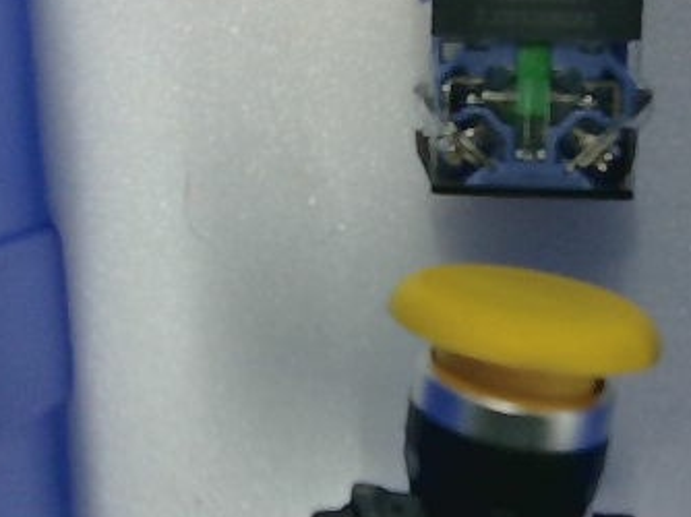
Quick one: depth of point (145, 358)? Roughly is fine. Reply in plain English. Along the camera's viewing axis, point (145, 358) is 193 millimetres out.
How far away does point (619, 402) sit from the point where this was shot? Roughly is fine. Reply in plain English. Seen from the camera, point (619, 402) lies at a depth of 185 millimetres.
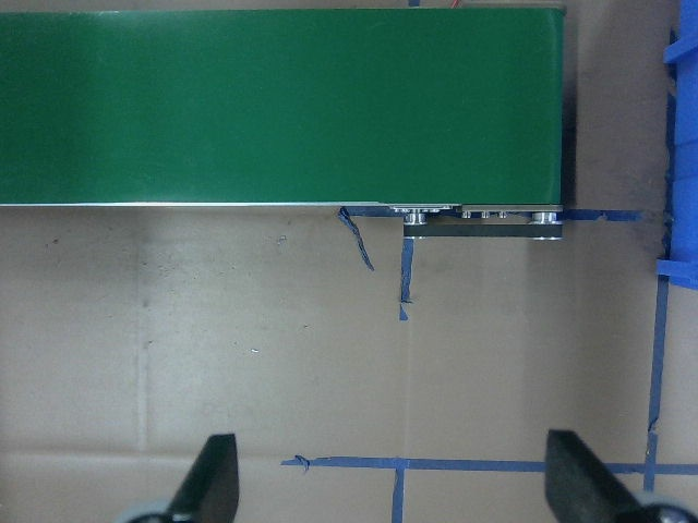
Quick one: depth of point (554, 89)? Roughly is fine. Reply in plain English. Along the camera's viewing axis, point (554, 89) is 393 millimetres out.
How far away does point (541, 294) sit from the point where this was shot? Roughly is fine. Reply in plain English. Seen from the camera, point (541, 294) lies at a depth of 471 millimetres.
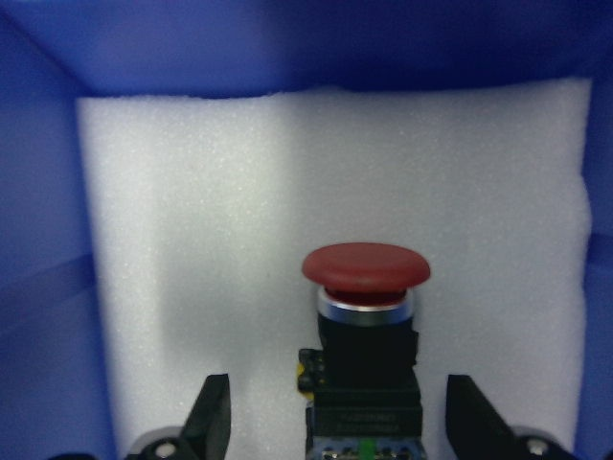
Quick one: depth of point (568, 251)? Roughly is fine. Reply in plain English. Along the camera's viewing axis, point (568, 251) is 155 millimetres out.
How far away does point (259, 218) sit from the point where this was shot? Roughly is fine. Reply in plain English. Seen from the camera, point (259, 218) lies at a depth of 155 millimetres.
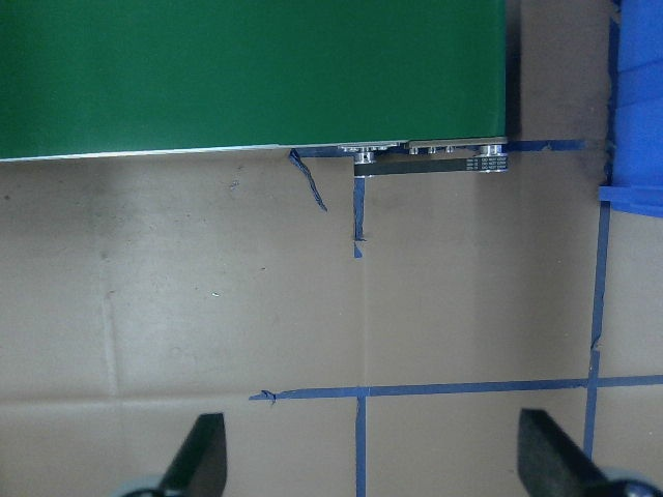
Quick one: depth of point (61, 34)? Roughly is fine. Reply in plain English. Along the camera's viewing axis, point (61, 34) is 364 millimetres out.
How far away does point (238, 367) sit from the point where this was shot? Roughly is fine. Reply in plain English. Seen from the camera, point (238, 367) lies at a depth of 480 millimetres.
